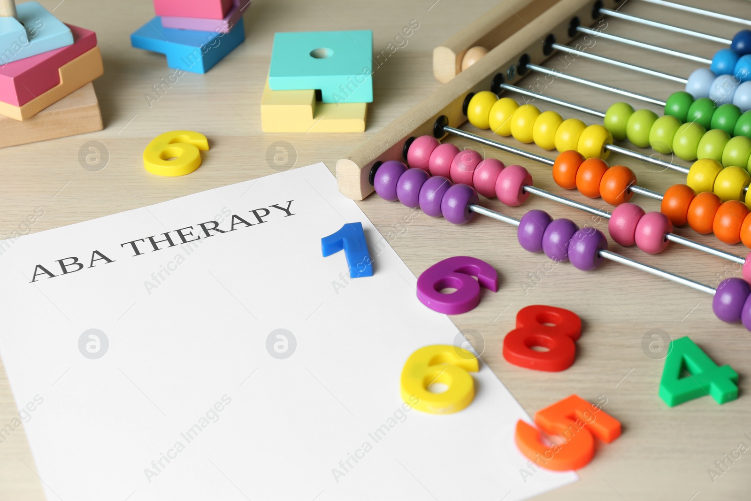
Range to the blue wooden block near (187, 45)?
Answer: 611 millimeters
Which is nearest the camera out of the orange plastic number 5 near (569, 431) and the yellow wooden block near (308, 112)?
Answer: The orange plastic number 5
Camera-to-pixel (222, 281) range?
Answer: 487 millimeters
Tell me how far into the scene pixel (441, 273) sits, measured from the camera.
Answer: 482 millimeters
Measure the orange plastic number 5 near (569, 431) to the yellow wooden block near (308, 112), straight line.
Answer: 220 millimeters
the depth at pixel (529, 332)?
Answer: 454 millimeters
